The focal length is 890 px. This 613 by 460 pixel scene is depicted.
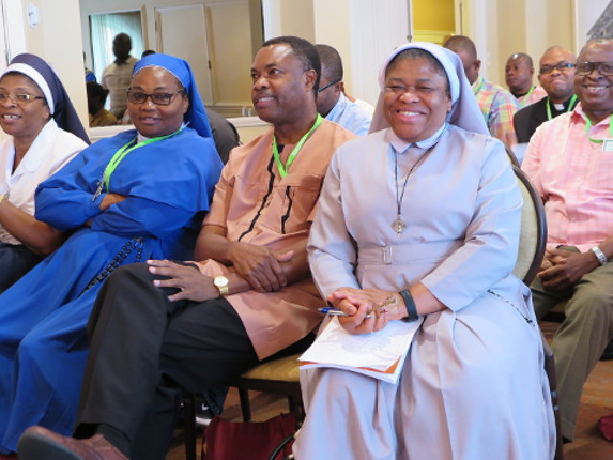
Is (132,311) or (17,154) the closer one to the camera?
(132,311)

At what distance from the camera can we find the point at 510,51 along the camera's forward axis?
34.4 ft

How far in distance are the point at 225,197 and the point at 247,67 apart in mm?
5650

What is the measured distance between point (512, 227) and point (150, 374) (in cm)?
106

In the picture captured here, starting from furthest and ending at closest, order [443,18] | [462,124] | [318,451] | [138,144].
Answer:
[443,18] → [138,144] → [462,124] → [318,451]

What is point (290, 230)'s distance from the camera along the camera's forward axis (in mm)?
2807

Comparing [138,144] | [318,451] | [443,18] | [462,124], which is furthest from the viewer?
[443,18]

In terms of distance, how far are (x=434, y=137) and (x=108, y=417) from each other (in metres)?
1.18

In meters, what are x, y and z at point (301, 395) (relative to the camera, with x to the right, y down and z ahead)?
(-0.02, 0.47, 2.55)

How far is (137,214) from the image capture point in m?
2.90

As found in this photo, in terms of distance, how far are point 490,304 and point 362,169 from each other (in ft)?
1.72

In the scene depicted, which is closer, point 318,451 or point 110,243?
point 318,451

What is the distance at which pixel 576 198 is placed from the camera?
3241mm

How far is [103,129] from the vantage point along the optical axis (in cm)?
659

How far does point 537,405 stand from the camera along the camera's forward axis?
88.8 inches

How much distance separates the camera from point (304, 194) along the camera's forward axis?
280cm

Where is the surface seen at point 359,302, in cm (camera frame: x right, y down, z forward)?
(14, 19, 230)

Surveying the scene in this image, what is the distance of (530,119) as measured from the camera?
462 cm

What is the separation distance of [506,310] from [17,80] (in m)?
2.08

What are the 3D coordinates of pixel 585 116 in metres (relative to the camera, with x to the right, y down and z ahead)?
(1.04, -0.42, 3.36)

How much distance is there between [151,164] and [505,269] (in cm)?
126

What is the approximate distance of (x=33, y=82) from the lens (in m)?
3.39

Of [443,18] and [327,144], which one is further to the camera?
[443,18]
